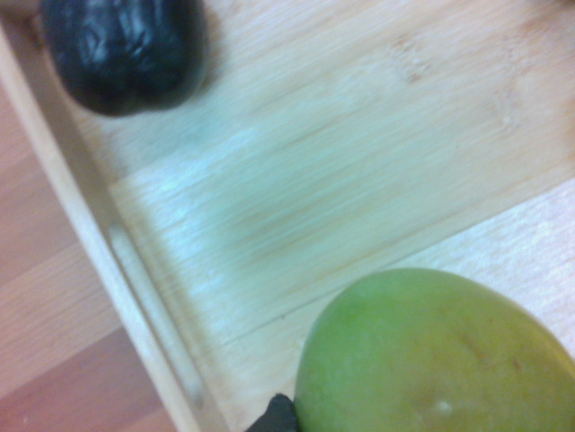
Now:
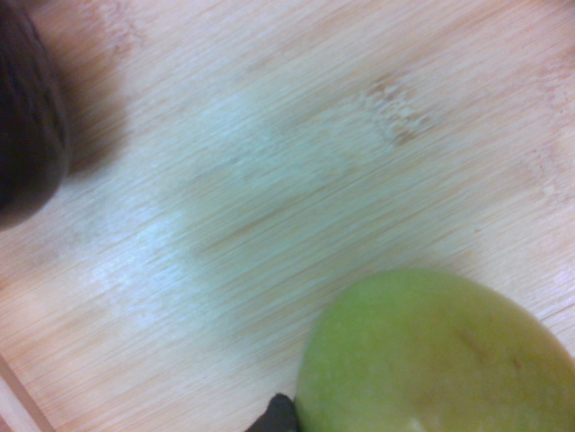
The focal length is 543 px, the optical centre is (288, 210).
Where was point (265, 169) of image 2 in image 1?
[321, 93]
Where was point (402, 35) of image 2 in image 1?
[416, 9]
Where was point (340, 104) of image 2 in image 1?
[373, 52]
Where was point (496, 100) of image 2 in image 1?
[475, 55]
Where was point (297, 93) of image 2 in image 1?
[346, 43]
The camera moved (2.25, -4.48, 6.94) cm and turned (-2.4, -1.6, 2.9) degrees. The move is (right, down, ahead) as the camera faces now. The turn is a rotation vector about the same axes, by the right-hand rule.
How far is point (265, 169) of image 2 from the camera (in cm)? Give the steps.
Same point in image 1: (321, 93)
Lens distortion: small
With the camera's turn undone = (321, 93) rotated by (2.4, 1.6, -2.9) degrees = (330, 67)
Parallax in y = 67 − 169 = -102 px
Pixels from centre = 67 − 210 = -143 px
Depth = (focal length × move down − pixels from centre × move ahead) / parallax = (543 × (-4.48) − (-143) × 6.94) / (-102) = (-2432.64 − (-992.42)) / (-102) = -1440.22 / (-102) = 14.1 cm
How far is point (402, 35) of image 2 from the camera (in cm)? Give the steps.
Same point in image 1: (416, 9)
Lens distortion: small
With the camera's turn undone = (416, 9) rotated by (2.4, 1.6, -2.9) degrees = (423, -26)
Parallax in y = -26 − 35 = -61 px
Pixels from centre = -26 − 210 = -236 px
Depth = (focal length × move down − pixels from centre × move ahead) / parallax = (543 × (-4.48) − (-236) × 6.94) / (-61) = (-2432.64 − (-1637.84)) / (-61) = -794.8 / (-61) = 13.0 cm
